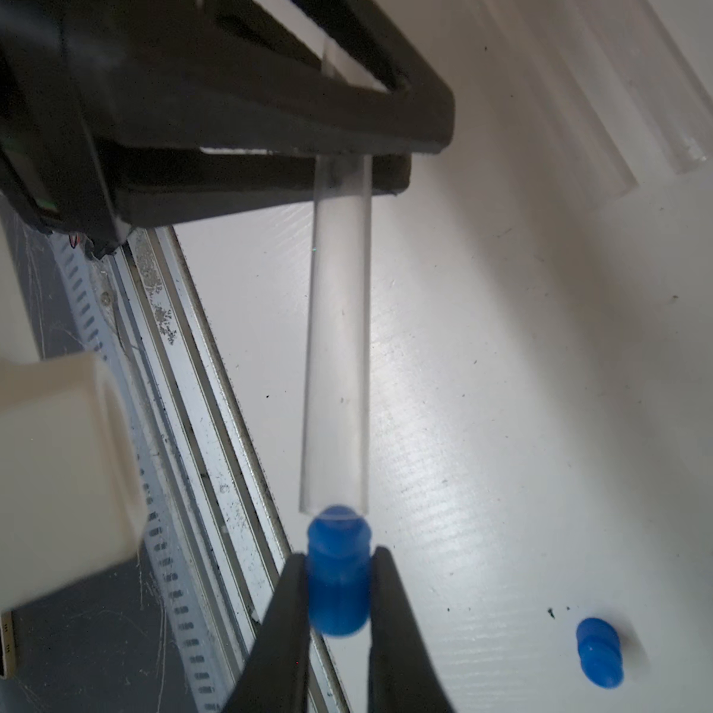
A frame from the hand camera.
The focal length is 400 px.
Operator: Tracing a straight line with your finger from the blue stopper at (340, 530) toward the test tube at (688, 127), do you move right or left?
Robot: right
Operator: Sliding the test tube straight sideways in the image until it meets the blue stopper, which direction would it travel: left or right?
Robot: left
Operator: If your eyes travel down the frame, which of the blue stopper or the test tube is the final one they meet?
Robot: the blue stopper
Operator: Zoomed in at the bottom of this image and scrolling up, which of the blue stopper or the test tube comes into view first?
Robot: the blue stopper
